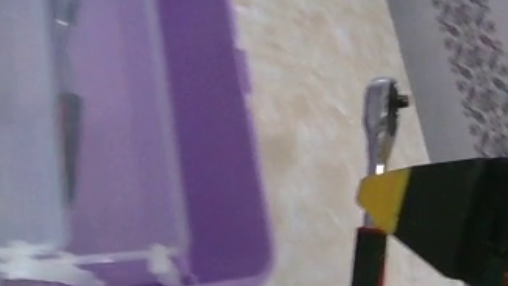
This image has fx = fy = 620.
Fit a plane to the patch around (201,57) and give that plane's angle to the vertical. 3°
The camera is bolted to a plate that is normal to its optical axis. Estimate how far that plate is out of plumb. 38°
